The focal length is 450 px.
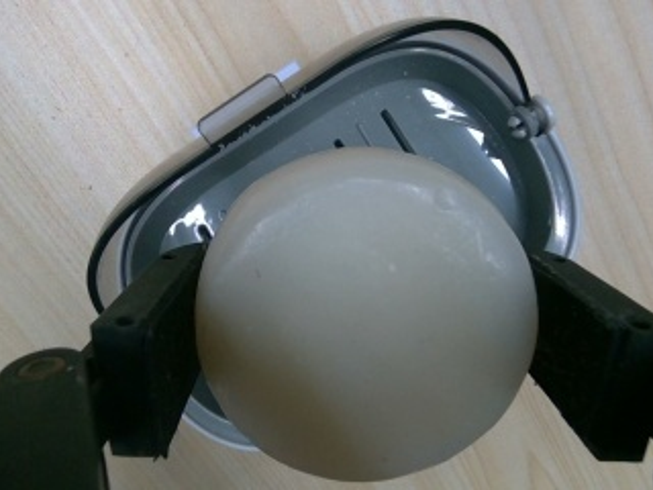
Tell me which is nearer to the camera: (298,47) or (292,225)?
(292,225)

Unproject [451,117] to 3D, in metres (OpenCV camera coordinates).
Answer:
(0.040, -0.040, 0.141)

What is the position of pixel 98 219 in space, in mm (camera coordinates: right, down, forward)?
(-83, -9, 159)

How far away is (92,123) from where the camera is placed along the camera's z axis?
150 mm

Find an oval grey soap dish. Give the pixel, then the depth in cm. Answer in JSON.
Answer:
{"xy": [468, 123], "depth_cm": 14.1}

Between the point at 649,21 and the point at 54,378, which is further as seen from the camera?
the point at 649,21

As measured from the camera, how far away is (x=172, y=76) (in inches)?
5.84

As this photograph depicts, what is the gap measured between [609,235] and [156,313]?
0.181 meters

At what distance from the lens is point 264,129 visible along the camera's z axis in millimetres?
133

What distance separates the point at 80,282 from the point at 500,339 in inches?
5.92

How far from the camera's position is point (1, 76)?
0.469ft

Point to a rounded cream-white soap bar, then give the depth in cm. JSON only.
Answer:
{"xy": [364, 307], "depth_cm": 7.5}

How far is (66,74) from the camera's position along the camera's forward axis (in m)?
0.145

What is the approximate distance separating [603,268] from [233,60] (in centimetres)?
16.7

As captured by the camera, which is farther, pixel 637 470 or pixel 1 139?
pixel 637 470

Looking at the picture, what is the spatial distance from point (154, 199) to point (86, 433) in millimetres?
87

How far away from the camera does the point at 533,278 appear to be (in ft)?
0.275

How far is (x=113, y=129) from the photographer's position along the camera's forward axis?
151 mm

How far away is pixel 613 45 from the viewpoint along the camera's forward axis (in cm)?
16.0
